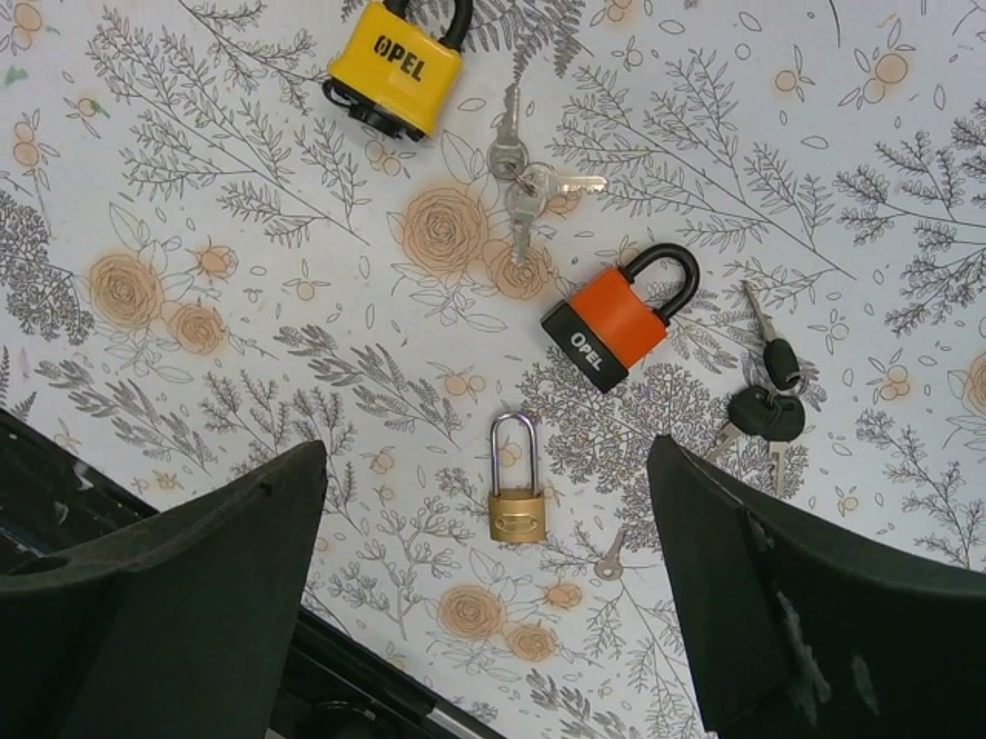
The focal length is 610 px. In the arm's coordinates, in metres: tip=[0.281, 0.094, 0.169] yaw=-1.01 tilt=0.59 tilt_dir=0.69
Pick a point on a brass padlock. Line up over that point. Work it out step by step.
Brass padlock: at (518, 522)
Spot straight below the gripper: (520, 324)
Error right in the image ≈ 0.001 m
Error up in the image ≈ -0.105 m
Image right, in the arm's axes = (cos(yaw), sin(yaw)) = (cos(-1.01), sin(-1.01)) = (0.532, -0.847)
Image up, in the arm's axes = (-sin(yaw), cos(yaw)) = (0.847, 0.532)
Move = error right × image right + error up × image up = 0.001 × (0.532, -0.847) + (-0.105) × (0.847, 0.532) = (-0.088, -0.057) m
Target = tip + move = (0.281, 0.094) + (-0.088, -0.057) = (0.193, 0.037) m
Length of the move = √((-0.088)² + (-0.057)²) = 0.105 m
Lined up to begin with (within 0.02 m)? 0.105 ≥ 0.02, so no
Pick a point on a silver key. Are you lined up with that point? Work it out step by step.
Silver key: at (526, 199)
Spot straight below the gripper: (520, 324)
Error right in the image ≈ 0.002 m
Error up in the image ≈ 0.060 m
Image right, in the arm's axes = (cos(yaw), sin(yaw)) = (cos(-1.01), sin(-1.01)) = (0.532, -0.847)
Image up, in the arm's axes = (-sin(yaw), cos(yaw)) = (0.847, 0.532)
Move = error right × image right + error up × image up = 0.002 × (0.532, -0.847) + 0.060 × (0.847, 0.532) = (0.052, 0.030) m
Target = tip + move = (0.281, 0.094) + (0.052, 0.030) = (0.333, 0.124) m
Length of the move = √(0.052² + 0.030²) = 0.060 m
Lined up (within 0.02 m)? 0.060 ≥ 0.02, so no
